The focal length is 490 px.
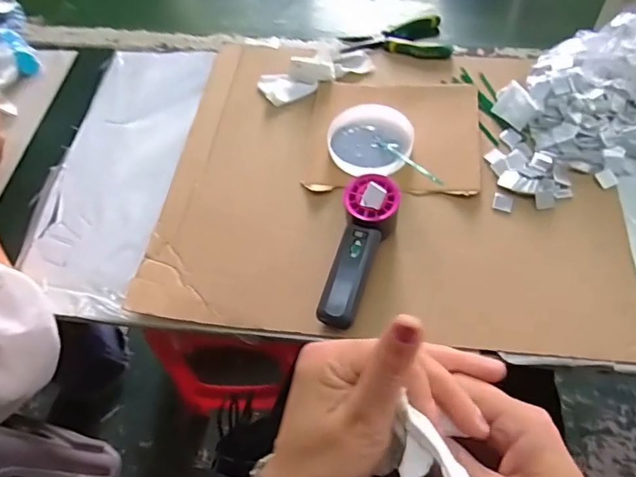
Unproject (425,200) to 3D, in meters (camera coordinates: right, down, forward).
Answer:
(0.122, -0.043, 0.543)

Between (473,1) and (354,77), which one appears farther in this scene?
(473,1)

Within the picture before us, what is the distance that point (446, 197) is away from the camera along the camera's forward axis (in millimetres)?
543

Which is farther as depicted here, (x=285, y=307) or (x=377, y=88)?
(x=377, y=88)

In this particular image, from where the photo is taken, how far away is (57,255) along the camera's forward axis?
555mm

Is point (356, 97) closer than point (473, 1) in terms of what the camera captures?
Yes

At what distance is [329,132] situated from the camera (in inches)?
22.92

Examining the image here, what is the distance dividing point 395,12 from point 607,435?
101.3 centimetres

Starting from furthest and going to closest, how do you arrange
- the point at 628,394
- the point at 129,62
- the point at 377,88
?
the point at 628,394, the point at 129,62, the point at 377,88

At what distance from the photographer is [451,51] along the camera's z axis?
25.98 inches

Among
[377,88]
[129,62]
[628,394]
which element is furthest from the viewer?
[628,394]

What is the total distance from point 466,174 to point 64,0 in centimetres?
70.6

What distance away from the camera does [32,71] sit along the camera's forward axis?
2.316ft

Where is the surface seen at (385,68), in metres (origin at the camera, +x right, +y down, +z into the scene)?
(0.094, -0.234, 0.664)

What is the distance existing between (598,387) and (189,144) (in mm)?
1064

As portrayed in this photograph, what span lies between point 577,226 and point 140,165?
522mm

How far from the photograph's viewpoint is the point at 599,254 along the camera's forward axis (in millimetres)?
496

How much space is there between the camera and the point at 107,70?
707mm

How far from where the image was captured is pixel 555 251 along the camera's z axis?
19.97 inches

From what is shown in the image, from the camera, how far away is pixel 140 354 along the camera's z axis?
124.0 cm

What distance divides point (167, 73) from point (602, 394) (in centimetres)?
113.2

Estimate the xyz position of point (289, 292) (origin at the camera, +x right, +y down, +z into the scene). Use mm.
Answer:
(-28, 54, 491)

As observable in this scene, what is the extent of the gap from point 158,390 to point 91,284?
74.4 cm
